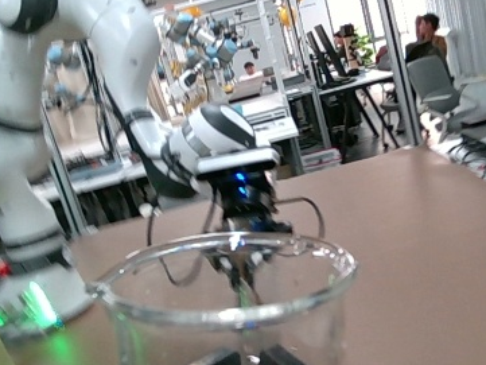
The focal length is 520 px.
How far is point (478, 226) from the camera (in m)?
1.016
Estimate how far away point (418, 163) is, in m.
1.555
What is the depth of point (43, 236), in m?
1.031
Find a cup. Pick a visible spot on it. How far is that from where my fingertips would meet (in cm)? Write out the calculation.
Where the fingertips would meet: at (255, 352), depth ≈ 16.4 cm
Cup: at (228, 318), depth ≈ 9.4 cm
Forward = object depth - fingertip depth = 9.4 - 16.4 = -7.0 cm
Right of the fingertips ≈ 0.0 cm
Down from the fingertips ≈ -3.2 cm
Distance = √(forward² + right² + down²) = √((-7.0)² + 0.0² + (-3.2)²) = 7.7 cm
